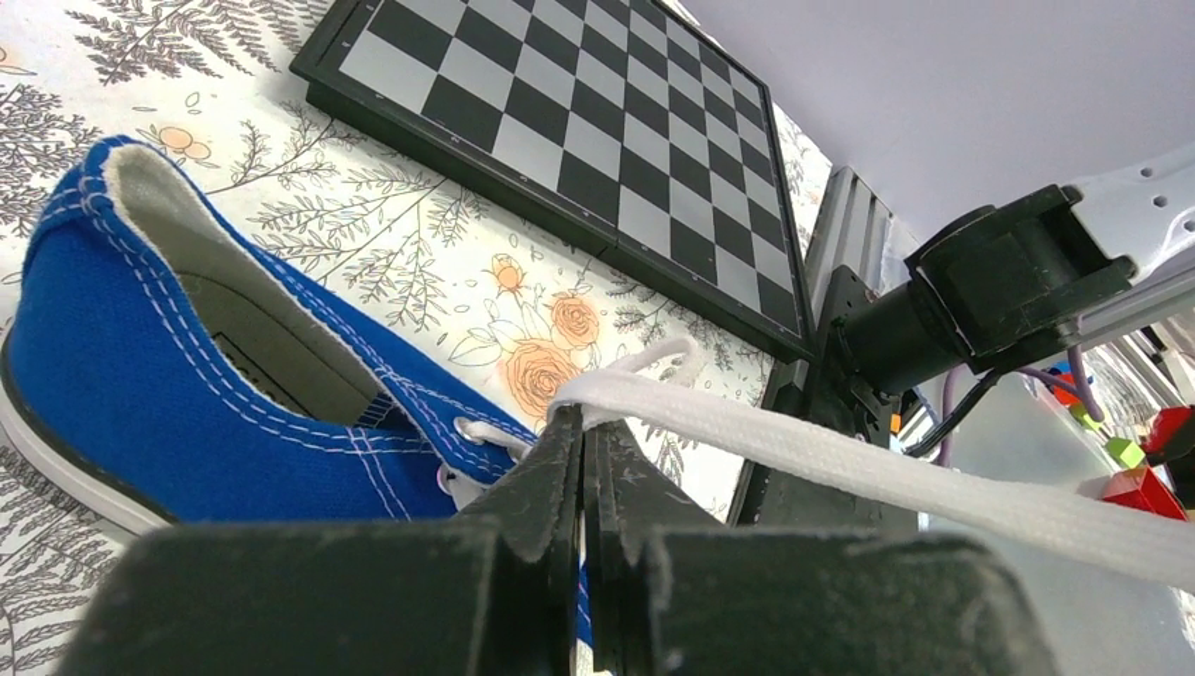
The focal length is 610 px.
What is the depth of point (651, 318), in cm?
32.6
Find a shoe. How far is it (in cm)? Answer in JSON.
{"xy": [213, 400], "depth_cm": 12.6}
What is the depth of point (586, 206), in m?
0.305
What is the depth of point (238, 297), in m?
0.145
